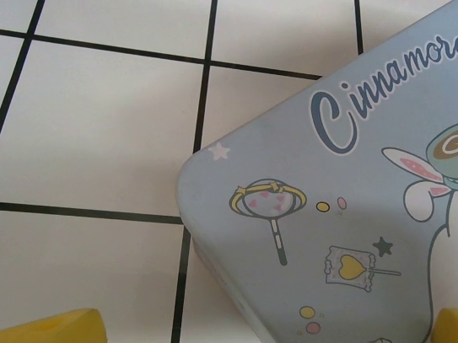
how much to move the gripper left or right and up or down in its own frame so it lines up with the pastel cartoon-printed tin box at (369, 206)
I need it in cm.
right 3.0 centimeters, then up 2.7 centimeters

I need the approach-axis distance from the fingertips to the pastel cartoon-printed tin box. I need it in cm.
2.0 centimeters

